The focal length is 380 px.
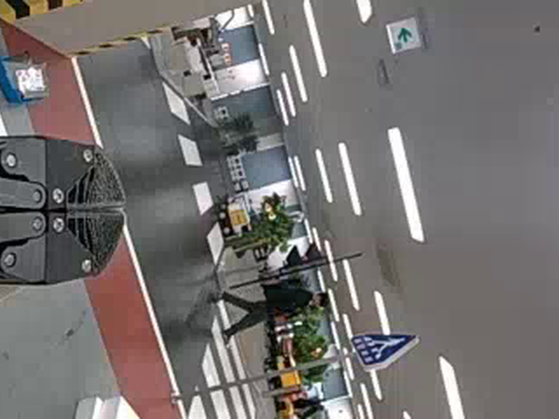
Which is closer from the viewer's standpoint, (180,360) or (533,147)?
(533,147)

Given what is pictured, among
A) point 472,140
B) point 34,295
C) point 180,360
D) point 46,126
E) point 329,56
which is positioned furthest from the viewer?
point 329,56

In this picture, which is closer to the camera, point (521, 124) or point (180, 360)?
point (521, 124)

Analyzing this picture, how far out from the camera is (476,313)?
3.557 m

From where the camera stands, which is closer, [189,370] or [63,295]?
[63,295]

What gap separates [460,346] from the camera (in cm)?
410.7

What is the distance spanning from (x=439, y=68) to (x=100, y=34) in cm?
252.0

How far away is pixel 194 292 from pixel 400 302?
307.6 centimetres

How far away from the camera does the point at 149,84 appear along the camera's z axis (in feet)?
17.664

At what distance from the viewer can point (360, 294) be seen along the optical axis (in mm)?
8524

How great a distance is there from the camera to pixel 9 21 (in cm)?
206.0

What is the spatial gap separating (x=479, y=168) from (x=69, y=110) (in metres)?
3.001

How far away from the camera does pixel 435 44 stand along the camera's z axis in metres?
2.955

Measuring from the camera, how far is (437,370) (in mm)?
5009

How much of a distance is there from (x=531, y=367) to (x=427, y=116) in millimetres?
2131

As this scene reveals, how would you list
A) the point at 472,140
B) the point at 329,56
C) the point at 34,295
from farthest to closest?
the point at 329,56 → the point at 472,140 → the point at 34,295

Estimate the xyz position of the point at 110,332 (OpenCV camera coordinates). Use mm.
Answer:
(-1093, 797, 2372)

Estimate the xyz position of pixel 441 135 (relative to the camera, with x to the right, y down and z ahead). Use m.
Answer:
(1.349, -0.626, 3.285)

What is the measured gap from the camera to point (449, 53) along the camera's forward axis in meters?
2.822

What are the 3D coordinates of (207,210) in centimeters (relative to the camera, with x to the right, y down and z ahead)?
(-148.9, 1.8, 762.6)

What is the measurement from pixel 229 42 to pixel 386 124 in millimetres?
7031

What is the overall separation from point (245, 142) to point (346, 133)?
487.7 centimetres

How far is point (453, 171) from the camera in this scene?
3245 millimetres
